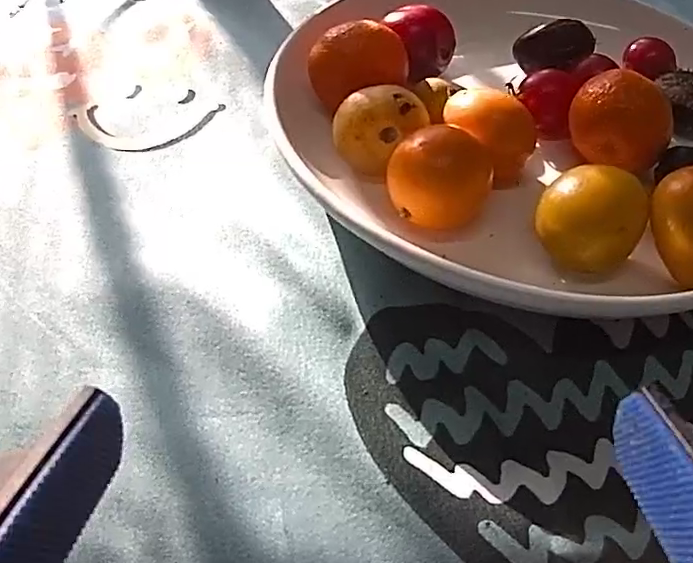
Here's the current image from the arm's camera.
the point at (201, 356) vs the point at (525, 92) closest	The point at (201, 356).
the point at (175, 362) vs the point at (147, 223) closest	The point at (175, 362).
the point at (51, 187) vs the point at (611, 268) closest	The point at (611, 268).
